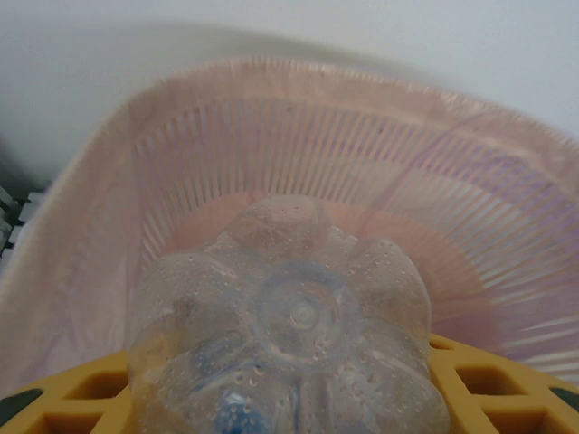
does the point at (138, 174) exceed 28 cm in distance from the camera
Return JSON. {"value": false}
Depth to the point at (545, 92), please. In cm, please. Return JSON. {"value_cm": 30.4}
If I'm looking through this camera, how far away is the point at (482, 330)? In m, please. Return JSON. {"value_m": 0.227}
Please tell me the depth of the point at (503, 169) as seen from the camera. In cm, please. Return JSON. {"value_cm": 18.2}
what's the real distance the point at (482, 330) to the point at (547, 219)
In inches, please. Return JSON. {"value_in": 3.4}
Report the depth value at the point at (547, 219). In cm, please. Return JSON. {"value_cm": 17.9}
